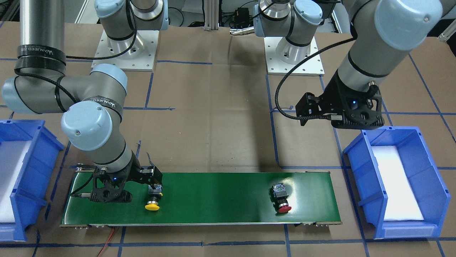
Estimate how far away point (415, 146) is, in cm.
81.3
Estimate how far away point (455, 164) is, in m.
0.90
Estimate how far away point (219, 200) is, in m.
0.74
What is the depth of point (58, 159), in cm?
83.7
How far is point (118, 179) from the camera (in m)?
0.53
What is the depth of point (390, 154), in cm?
87.4
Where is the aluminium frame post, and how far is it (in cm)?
(211, 7), 109.0 cm
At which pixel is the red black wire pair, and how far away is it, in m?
(113, 228), 0.733 m
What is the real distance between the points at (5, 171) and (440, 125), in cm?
156.6
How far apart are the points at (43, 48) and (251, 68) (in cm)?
76.8
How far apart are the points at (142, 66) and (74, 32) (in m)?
0.41
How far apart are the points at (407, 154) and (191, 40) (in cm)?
97.9
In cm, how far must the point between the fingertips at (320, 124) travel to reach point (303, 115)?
7.1
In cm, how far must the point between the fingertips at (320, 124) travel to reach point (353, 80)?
19.8
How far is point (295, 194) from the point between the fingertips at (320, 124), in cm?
25.8
